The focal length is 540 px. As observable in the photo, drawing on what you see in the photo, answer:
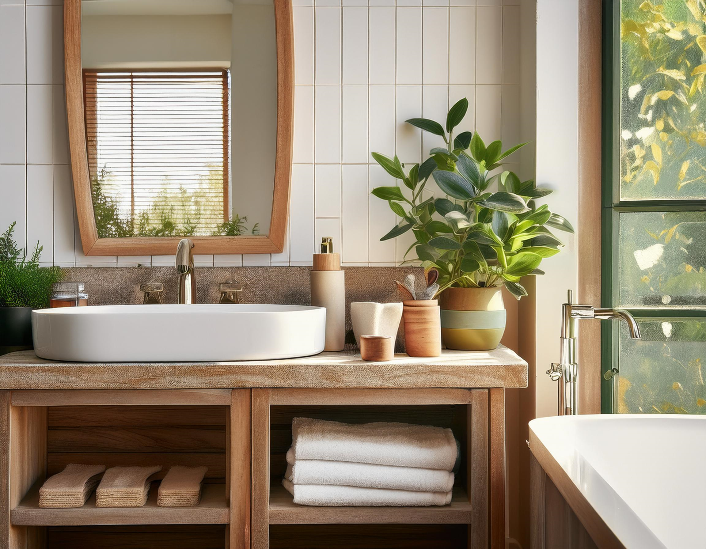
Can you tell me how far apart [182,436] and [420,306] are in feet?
2.53

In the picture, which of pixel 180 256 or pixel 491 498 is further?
pixel 180 256

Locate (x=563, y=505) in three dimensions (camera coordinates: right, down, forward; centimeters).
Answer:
(37, 41, 96)

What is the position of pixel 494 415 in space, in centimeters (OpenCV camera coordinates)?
(30, 30, 114)

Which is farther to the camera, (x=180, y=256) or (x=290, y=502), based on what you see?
(x=180, y=256)

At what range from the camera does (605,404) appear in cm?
147

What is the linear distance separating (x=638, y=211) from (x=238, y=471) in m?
1.20

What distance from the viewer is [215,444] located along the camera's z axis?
1.50 meters

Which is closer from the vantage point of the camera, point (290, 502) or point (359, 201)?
point (290, 502)

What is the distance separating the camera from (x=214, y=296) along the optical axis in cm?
153

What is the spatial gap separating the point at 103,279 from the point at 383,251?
2.61ft

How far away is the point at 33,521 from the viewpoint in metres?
1.13

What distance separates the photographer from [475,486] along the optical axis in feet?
3.71

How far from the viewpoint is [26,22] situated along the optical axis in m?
1.55

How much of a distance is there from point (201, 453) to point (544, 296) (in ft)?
3.38

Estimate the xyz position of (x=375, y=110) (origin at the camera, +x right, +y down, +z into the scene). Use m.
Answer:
(0.06, -0.47, 1.57)

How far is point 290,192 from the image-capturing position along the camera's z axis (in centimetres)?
157

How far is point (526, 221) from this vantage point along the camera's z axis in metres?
1.31

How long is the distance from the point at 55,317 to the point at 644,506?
4.33ft

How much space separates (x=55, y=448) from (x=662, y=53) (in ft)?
6.37

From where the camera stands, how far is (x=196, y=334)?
1120 mm
